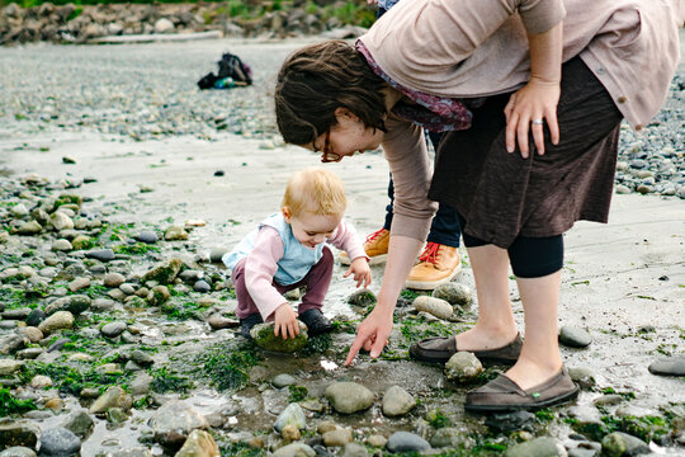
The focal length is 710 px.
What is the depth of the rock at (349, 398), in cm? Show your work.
Edge pixels: (324, 396), (374, 396)
True size ≈ 17.3 cm
Size in the image = 374 - 324 = 50 px
Distance = focal length · true size / size in the image = 710 · 17.3 / 50 = 245.7 cm
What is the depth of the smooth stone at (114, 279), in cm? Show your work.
Edge pixels: (103, 279), (125, 279)
True size ≈ 11.9 cm
Size in the image = 125 - 103 = 22 px
Distance = focal length · true size / size in the image = 710 · 11.9 / 22 = 384.0 cm
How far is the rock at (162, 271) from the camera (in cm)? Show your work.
Edge pixels: (143, 282), (183, 263)
True size ≈ 23.9 cm
Size in the image = √((183 - 143)² + (282 - 263)²) = 44 px
Distance = focal length · true size / size in the image = 710 · 23.9 / 44 = 385.7 cm
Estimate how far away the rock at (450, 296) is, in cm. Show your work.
Edge pixels: (436, 287), (472, 303)
True size ≈ 19.4 cm
Size in the image = √((472 - 436)² + (303 - 287)²) = 39 px
Distance = focal length · true size / size in the image = 710 · 19.4 / 39 = 353.2 cm
